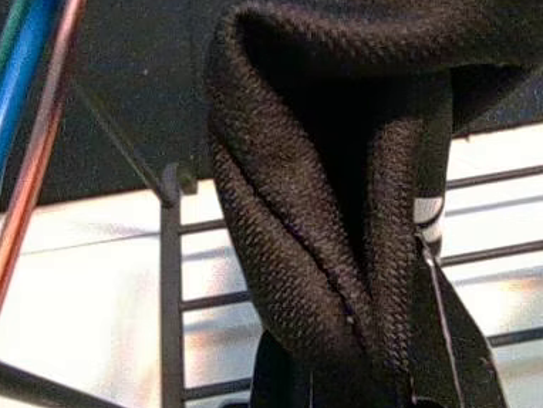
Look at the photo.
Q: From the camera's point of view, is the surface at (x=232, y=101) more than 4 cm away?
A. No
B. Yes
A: B. Yes
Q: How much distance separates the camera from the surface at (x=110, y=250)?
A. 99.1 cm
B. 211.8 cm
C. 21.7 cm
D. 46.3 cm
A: A. 99.1 cm
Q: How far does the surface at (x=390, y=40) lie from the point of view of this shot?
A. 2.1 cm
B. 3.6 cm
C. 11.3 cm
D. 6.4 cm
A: D. 6.4 cm
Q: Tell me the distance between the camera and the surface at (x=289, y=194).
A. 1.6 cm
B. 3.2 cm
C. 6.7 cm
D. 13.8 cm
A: C. 6.7 cm
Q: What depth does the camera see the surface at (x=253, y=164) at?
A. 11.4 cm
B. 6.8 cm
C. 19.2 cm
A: B. 6.8 cm
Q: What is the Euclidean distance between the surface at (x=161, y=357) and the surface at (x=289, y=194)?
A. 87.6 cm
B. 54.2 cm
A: A. 87.6 cm
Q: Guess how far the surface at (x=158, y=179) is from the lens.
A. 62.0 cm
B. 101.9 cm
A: B. 101.9 cm
